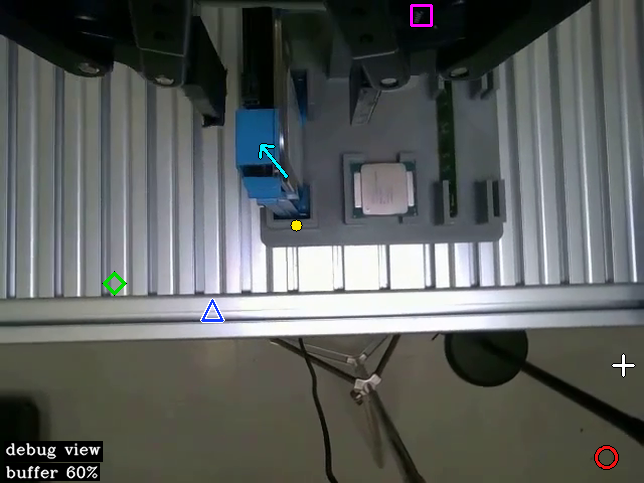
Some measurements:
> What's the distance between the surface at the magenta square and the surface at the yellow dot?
0.231m
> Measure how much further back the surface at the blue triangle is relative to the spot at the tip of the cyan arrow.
0.155m
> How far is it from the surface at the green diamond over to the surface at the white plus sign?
1.376m
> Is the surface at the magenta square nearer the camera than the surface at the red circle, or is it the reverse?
the surface at the magenta square
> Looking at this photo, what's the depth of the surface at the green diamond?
0.338m
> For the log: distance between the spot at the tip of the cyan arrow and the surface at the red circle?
1.462m
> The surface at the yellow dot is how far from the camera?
0.326m
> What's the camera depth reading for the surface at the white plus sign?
1.151m
